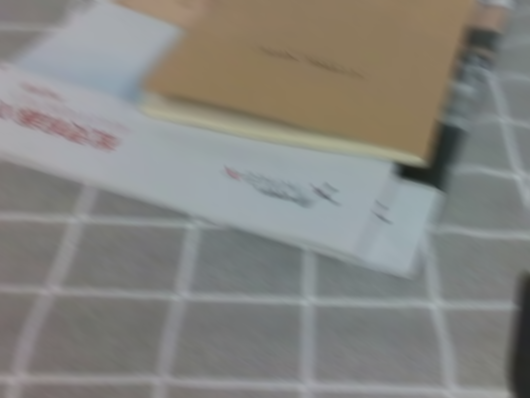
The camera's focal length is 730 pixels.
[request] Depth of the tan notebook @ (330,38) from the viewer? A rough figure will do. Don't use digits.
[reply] fifteen inches
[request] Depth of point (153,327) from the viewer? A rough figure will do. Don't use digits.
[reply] eleven inches
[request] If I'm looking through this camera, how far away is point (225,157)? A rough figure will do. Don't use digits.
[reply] thirteen inches
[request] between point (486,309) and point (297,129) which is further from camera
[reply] point (297,129)
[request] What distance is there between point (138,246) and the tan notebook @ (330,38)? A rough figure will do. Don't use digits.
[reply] six inches
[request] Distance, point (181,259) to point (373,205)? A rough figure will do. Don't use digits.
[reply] three inches
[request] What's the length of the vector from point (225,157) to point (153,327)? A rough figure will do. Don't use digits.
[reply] four inches
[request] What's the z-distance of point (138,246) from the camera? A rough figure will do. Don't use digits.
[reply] twelve inches
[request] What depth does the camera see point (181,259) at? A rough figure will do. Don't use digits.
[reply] twelve inches
